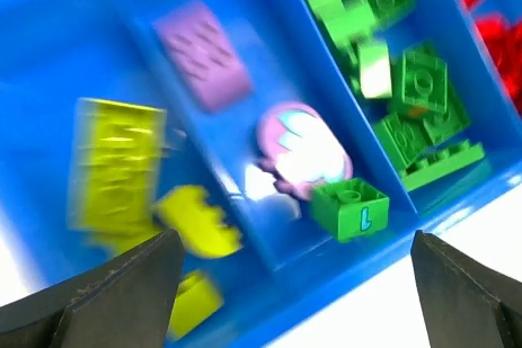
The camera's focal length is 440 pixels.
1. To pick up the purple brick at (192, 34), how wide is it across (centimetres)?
3.3 cm
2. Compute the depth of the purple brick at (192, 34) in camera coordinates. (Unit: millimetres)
257 mm
